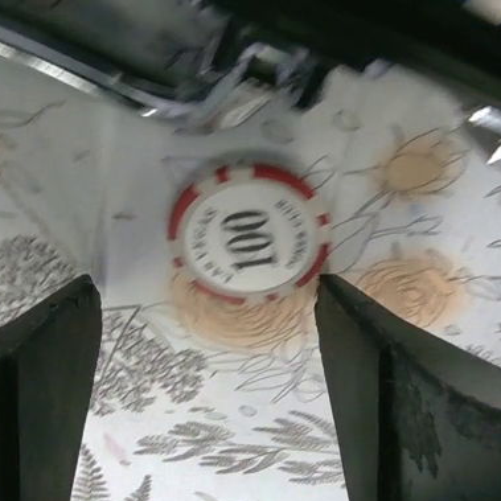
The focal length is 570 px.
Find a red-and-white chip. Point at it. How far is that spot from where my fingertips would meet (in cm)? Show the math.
Where the fingertips would meet: pixel (208, 288), depth ≈ 14.9 cm
Red-and-white chip: pixel (246, 225), depth ≈ 14.2 cm
Ahead = object depth - fingertip depth = 14.2 - 14.9 = -0.7 cm
Right of the fingertips ≈ 0.9 cm
Down from the fingertips ≈ -1.6 cm
Total distance = sqrt(ahead^2 + right^2 + down^2) = sqrt((-0.7)^2 + 0.9^2 + (-1.6)^2) = 2.0 cm
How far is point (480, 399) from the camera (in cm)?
6.9
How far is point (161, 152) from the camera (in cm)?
13.2
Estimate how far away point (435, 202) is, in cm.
13.8
